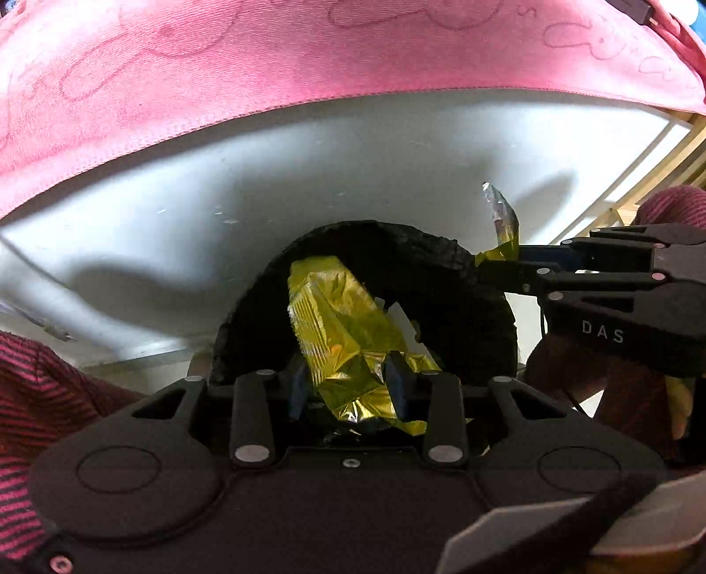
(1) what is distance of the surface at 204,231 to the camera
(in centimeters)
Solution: 32.1 centimeters
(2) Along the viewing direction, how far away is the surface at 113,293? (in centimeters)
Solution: 36.4 centimeters
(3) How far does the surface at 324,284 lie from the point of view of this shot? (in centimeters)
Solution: 18.1 centimeters
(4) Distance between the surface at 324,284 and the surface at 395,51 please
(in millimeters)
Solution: 136 millimeters
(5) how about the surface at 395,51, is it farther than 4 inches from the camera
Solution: yes
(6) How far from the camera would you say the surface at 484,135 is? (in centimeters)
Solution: 29.7 centimeters
